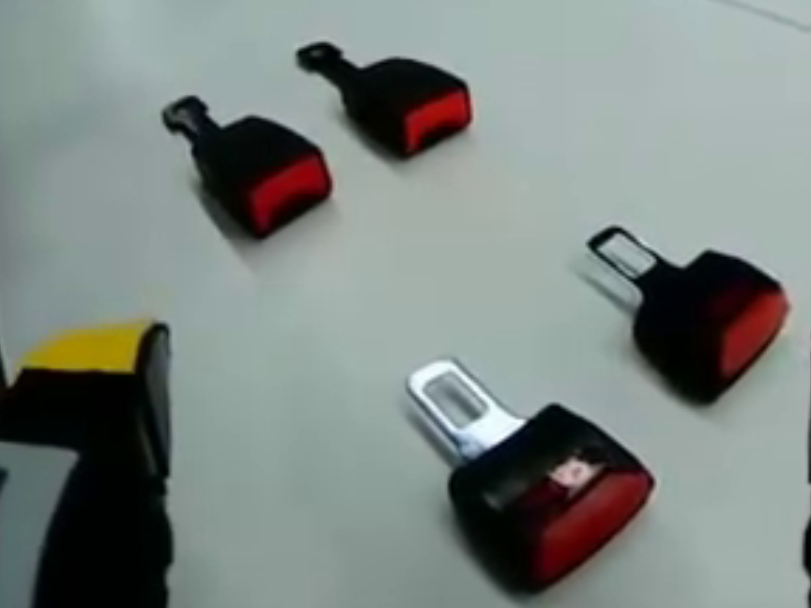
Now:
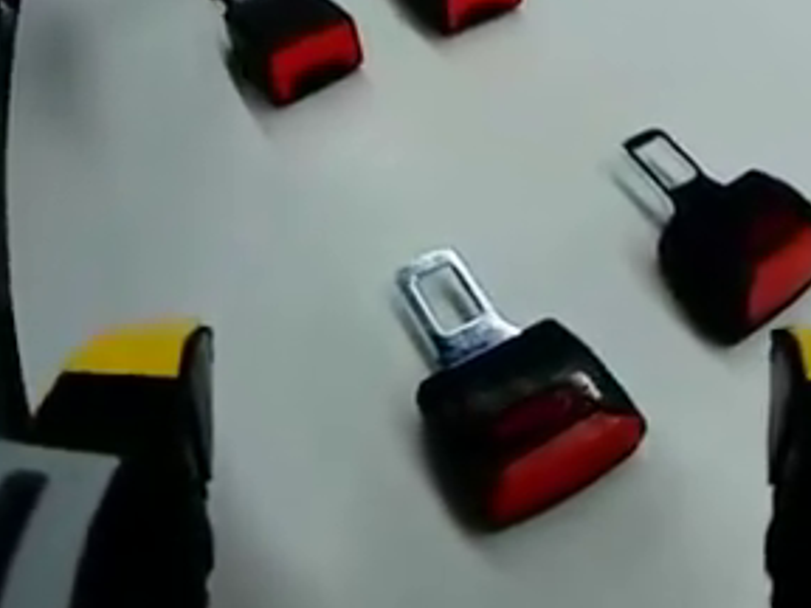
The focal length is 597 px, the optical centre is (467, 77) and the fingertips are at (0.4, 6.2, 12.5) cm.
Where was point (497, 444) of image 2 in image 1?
[529, 516]
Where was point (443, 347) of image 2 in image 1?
[460, 444]
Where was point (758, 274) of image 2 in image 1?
[726, 339]
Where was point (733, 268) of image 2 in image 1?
[703, 337]
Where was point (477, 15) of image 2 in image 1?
[432, 137]
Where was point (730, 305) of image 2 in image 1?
[705, 369]
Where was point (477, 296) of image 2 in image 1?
[480, 396]
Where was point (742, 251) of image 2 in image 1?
[708, 322]
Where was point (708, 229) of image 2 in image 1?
[674, 308]
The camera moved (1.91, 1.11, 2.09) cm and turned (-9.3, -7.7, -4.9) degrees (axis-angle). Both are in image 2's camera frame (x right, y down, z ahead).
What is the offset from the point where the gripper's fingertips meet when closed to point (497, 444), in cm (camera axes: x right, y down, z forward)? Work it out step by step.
In image 1: (529, 516)
Lens distortion: large, but it has little effect on this depth
With the camera's turn undone = (529, 516) rotated by (9.3, 7.7, 4.9) degrees = (570, 394)
Parallax in x = 570 − 497 = 73 px
Pixels from centre = 570 − 467 = 103 px
Depth = (focal length × move right − pixels from centre × move ahead) ÷ parallax = (597 × 1.91 − 103 × 2.09) ÷ 73 = (1140.27 − 215.27) ÷ 73 = 925 ÷ 73 = 12.7 cm
Right of the camera ≈ 0.7 cm
Down from the camera ≈ 9.1 cm
From the fingertips = (right, down, depth) − fingertips = (0.7, 9.1, 12.7) − (0.4, 6.2, 12.5) = (0.3, 2.9, 0.2) cm
Would the fingertips close on that exact spot? no
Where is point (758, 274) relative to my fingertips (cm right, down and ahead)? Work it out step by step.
In image 1: (726, 339)
Lens distortion: large, but it has little effect on this depth
With the camera's turn undone = (726, 339) rotated by (9.3, 7.7, 4.9) degrees = (788, 267)
Parallax in x = 788 − 758 = 30 px
Pixels from centre = 788 − 467 = 321 px
Depth = (focal length × move right − pixels from centre × move ahead) ÷ parallax = (597 × 1.91 − 321 × 2.09) ÷ 30 = (1140.27 − 670.89) ÷ 30 = 469.38 ÷ 30 = 15.6 cm
Right of the camera ≈ 8.7 cm
Down from the camera ≈ 5.9 cm
From the fingertips = (right, down, depth) − fingertips = (8.7, 5.9, 15.6) − (0.4, 6.2, 12.5) = (8.3, -0.3, 3.1) cm
Would the fingertips close on that exact spot? no
